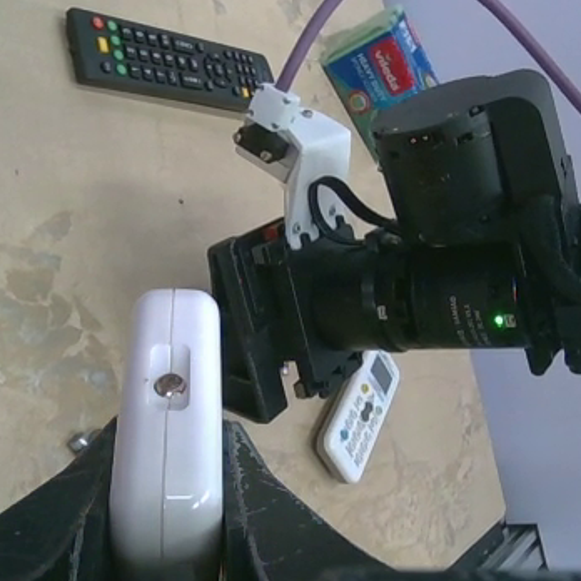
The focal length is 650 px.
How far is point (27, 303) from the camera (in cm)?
34.4
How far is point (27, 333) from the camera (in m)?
0.340
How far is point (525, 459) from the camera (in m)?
0.767
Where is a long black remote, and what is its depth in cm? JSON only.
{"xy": [169, 54], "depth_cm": 44.2}
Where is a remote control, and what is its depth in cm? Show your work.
Position in the image: (169, 418)
Opposite edges: (109, 503), (222, 503)
Span in pixels = 222 - 109 = 113 px
Physical span: about 1.7 cm
Depth = focal length * physical span / span in pixels = 650 * 1.7 / 113 = 9.8 cm
